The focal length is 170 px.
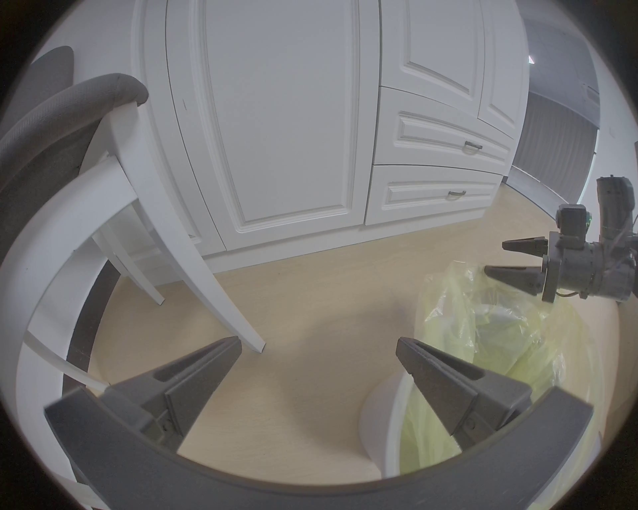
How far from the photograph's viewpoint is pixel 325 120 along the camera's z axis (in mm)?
292

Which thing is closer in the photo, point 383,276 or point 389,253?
point 383,276

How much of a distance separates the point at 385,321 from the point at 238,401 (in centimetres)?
36.0

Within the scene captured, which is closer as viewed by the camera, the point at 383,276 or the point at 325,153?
the point at 325,153

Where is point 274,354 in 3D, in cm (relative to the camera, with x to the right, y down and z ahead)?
(-9.4, 20.9, 32.7)

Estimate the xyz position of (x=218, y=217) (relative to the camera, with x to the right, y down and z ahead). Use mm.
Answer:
(-237, -90, 365)

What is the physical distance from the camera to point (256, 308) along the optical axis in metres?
0.408

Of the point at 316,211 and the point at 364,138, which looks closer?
the point at 364,138

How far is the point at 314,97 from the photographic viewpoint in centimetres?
25.5

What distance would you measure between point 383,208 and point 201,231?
1.648ft

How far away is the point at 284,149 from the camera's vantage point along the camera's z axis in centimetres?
31.2

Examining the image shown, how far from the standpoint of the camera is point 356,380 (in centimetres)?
28.5

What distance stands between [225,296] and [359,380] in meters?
0.286

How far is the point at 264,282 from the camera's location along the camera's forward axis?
1.533 feet

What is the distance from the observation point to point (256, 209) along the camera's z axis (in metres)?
0.385

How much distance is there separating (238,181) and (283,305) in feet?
1.010

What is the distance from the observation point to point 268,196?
37.3 cm

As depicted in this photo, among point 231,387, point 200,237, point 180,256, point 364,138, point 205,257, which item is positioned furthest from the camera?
point 205,257

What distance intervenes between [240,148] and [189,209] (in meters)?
0.179

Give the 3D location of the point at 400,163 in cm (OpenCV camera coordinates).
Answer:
(21.4, -24.2, 39.3)

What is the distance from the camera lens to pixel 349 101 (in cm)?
27.1

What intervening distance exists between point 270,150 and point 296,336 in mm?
395

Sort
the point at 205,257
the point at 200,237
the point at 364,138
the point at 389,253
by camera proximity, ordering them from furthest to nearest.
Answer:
the point at 389,253 > the point at 205,257 > the point at 200,237 > the point at 364,138
